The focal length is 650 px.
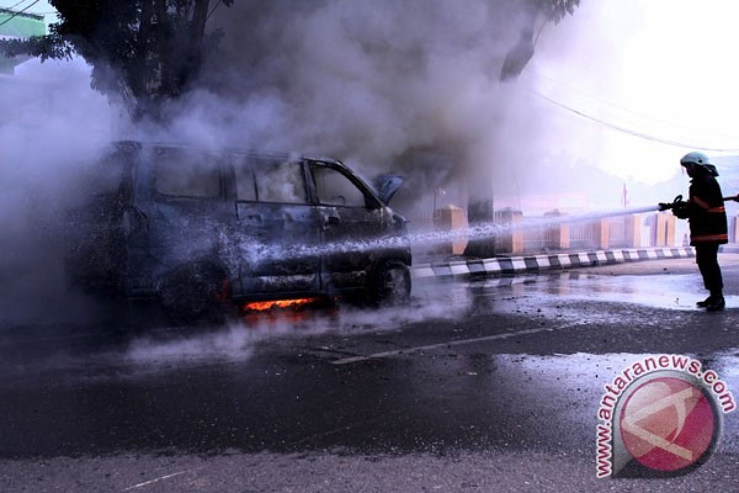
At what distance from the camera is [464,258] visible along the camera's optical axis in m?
14.4

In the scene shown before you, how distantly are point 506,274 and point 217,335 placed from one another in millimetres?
7780

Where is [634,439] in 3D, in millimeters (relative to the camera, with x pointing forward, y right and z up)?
(2979, 1210, -880)

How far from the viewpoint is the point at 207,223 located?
5.55 meters

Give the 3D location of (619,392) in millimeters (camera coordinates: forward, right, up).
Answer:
(3721, 1430, -832)

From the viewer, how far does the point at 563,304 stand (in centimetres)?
751

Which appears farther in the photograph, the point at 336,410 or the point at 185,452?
the point at 336,410

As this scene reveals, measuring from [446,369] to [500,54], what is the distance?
7113 mm

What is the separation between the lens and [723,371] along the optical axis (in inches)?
164

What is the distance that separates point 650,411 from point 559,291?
5.82 metres

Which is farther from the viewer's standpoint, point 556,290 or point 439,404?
point 556,290

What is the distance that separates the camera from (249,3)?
361 inches

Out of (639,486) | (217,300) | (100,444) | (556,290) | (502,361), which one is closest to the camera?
(639,486)

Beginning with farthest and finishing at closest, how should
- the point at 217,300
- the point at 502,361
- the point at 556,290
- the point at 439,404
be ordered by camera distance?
1. the point at 556,290
2. the point at 217,300
3. the point at 502,361
4. the point at 439,404

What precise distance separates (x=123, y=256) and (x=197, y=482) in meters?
3.01

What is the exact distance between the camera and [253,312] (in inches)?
238

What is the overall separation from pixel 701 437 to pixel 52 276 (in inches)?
214

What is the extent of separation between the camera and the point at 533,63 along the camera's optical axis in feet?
38.5

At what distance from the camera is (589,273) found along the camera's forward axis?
39.7ft

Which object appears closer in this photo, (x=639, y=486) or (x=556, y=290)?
(x=639, y=486)

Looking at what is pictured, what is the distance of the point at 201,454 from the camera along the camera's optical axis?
286 cm

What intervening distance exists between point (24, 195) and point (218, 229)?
1798 millimetres

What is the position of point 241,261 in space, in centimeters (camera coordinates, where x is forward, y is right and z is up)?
(569, -112, -13)
